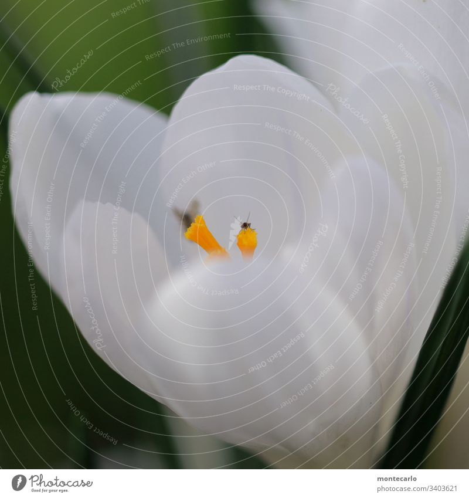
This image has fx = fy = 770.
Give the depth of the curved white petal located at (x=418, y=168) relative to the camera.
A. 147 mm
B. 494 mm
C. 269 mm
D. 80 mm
D.
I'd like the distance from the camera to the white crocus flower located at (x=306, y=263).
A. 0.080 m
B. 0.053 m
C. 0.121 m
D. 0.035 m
A.
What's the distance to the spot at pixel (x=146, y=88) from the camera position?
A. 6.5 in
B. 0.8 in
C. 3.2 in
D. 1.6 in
C.
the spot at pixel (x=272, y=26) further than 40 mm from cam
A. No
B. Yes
B.
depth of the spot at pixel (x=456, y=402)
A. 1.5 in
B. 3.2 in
B.
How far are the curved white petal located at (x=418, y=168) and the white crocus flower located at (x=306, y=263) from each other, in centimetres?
1.5 cm.
